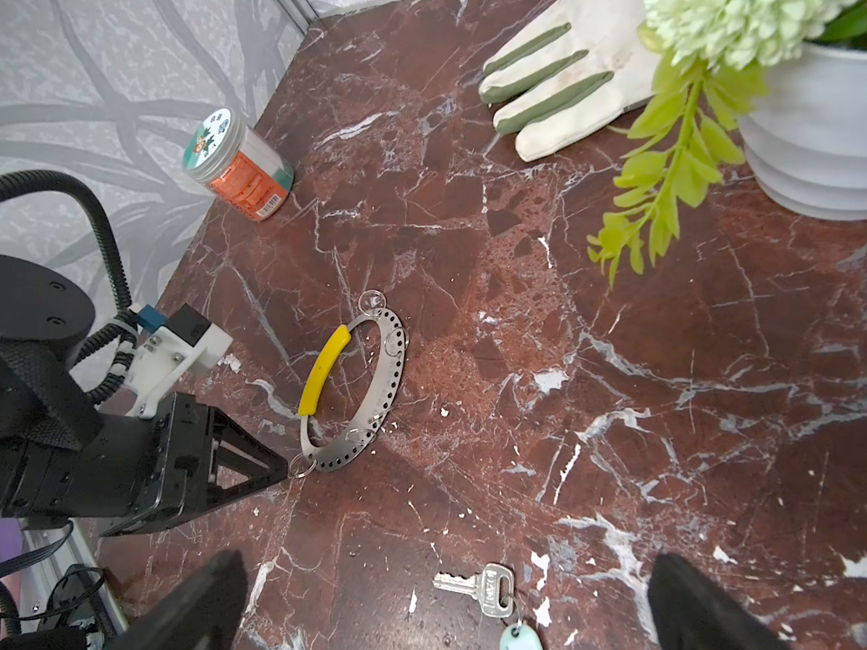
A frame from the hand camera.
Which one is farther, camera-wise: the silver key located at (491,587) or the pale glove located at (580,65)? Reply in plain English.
The pale glove.

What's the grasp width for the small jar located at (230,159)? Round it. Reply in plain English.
Around 3 inches across.

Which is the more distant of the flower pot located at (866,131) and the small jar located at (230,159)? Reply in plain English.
the small jar

